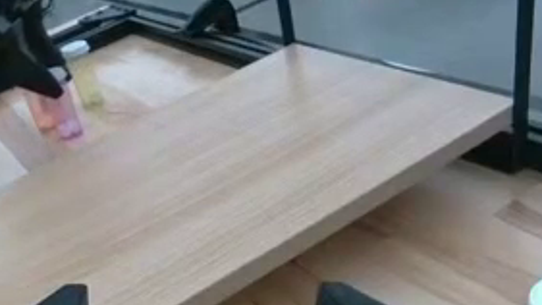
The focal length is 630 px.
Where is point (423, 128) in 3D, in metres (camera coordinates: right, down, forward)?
(0.082, -0.012, 0.372)

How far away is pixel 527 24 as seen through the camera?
1.153ft

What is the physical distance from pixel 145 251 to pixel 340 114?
6.17 inches

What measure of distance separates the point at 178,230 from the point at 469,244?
0.153 meters

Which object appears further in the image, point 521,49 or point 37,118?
point 37,118

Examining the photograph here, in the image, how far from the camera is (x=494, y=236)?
35.2 cm

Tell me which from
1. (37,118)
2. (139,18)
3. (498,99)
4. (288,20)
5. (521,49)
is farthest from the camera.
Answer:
(139,18)

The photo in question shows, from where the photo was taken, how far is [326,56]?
48.5cm

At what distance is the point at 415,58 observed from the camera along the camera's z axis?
265.2 centimetres

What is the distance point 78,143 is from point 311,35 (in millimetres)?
2628

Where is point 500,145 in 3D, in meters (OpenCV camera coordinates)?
(0.130, -0.003, 0.396)

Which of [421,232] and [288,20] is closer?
[421,232]

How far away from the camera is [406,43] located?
9.198 ft

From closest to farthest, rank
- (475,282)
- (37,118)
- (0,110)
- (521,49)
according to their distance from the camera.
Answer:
(475,282) < (521,49) < (37,118) < (0,110)

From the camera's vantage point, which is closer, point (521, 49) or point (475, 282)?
point (475, 282)

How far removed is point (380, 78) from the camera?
436mm

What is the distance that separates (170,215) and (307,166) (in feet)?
0.264

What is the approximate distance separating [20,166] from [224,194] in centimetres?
26.4

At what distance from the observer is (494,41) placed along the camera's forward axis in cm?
264.6

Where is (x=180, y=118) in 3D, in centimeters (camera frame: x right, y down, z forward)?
(-6.5, -2.4, 44.4)

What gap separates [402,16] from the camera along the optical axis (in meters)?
3.080

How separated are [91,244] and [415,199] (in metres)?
0.193

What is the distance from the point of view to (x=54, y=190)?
15.27 inches
